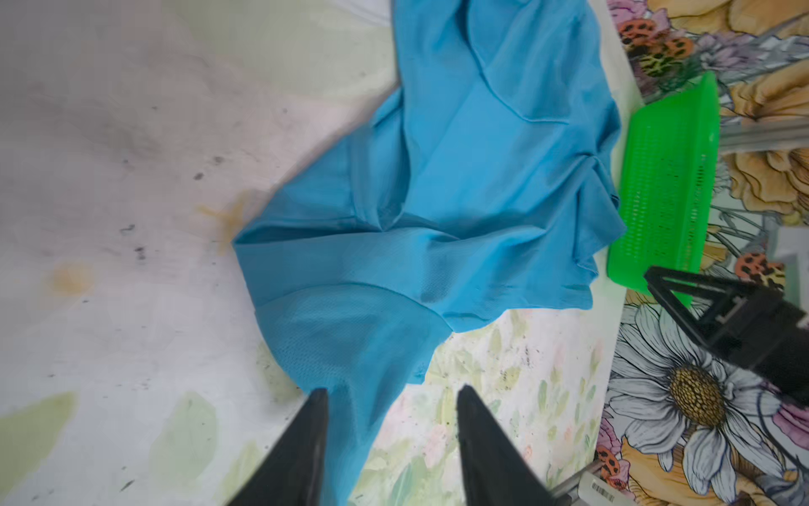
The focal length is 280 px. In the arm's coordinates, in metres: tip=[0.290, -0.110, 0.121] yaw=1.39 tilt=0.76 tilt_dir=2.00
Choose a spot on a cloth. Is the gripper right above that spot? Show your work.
Cloth: at (451, 218)
Spot straight below the gripper: (303, 335)
Offset right in the image ~ 0.138 m
Offset up in the image ~ 0.063 m
Image right, in the arm's axes = (cos(yaw), sin(yaw)) = (cos(1.39), sin(1.39)) = (0.180, 0.984)
Image up, in the arm's axes = (-sin(yaw), cos(yaw)) = (-0.984, 0.180)
Move = offset right * image right + offset up * image up = 0.138 * (0.180, 0.984) + 0.063 * (-0.984, 0.180) = (-0.037, 0.147) m
Goal = tip + move = (0.290, -0.110) + (-0.037, 0.147) = (0.253, 0.037) m
Length of the move = sqrt((-0.037)**2 + 0.147**2) = 0.152 m
Lined up (within 0.02 m)? 0.152 >= 0.02, so no
